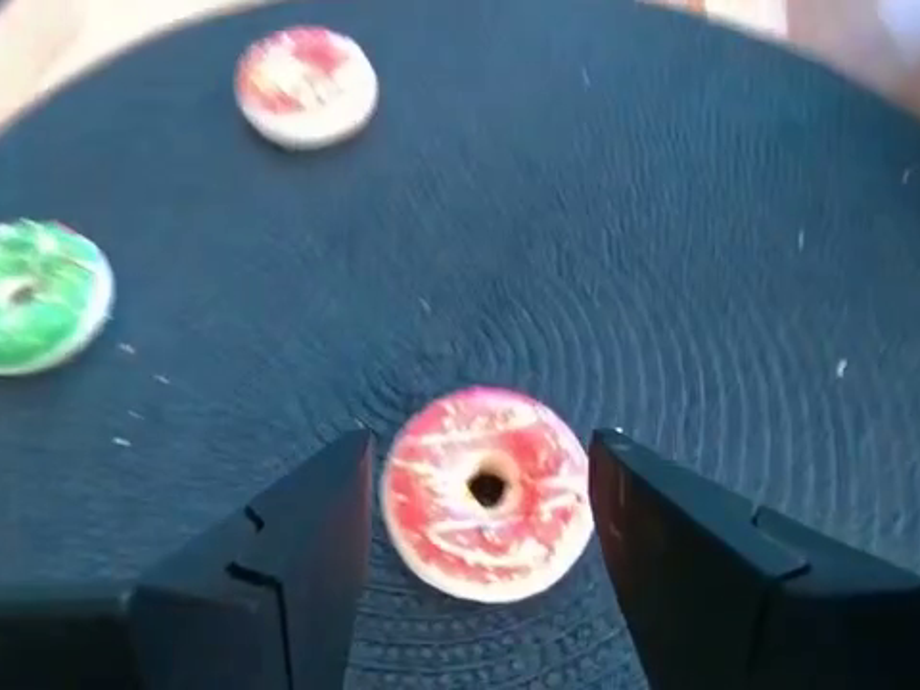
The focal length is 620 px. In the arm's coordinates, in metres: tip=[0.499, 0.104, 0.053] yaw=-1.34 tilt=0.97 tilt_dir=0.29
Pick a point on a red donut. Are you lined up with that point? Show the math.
Red donut: pixel (483, 487)
Going straight down, the gripper lands at: (487, 521)
Offset right in the picture: about 0.000 m
Offset up in the picture: about 0.010 m
Picture right, in the arm's axes = (cos(yaw), sin(yaw)) = (cos(-1.34), sin(-1.34)) = (0.229, -0.973)
Picture up, in the arm's axes = (-sin(yaw), cos(yaw)) = (0.973, 0.229)
Move = offset right * picture right + offset up * picture up = 0.000 * (0.229, -0.973) + 0.010 * (0.973, 0.229) = (0.010, 0.002) m
Target = tip + move = (0.499, 0.104) + (0.010, 0.002) = (0.509, 0.106) m
Distance to move = sqrt(0.010^2 + 0.002^2) = 0.010 m
Lined up (within 0.02 m)? 0.010 < 0.02, so yes
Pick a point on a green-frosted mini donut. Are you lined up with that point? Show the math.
Green-frosted mini donut: pixel (16, 296)
Going straight down, the gripper lands at: (487, 521)
Offset right in the picture: about -0.136 m
Offset up in the picture: about 0.069 m
Picture right, in the arm's axes = (cos(yaw), sin(yaw)) = (cos(-1.34), sin(-1.34)) = (0.229, -0.973)
Picture up, in the arm's axes = (-sin(yaw), cos(yaw)) = (0.973, 0.229)
Move = offset right * picture right + offset up * picture up = -0.136 * (0.229, -0.973) + 0.069 * (0.973, 0.229) = (0.036, 0.148) m
Target = tip + move = (0.499, 0.104) + (0.036, 0.148) = (0.535, 0.252) m
Distance to move = sqrt(0.036^2 + 0.148^2) = 0.152 m
Lined up (within 0.02 m)? 0.152 >= 0.02, so no
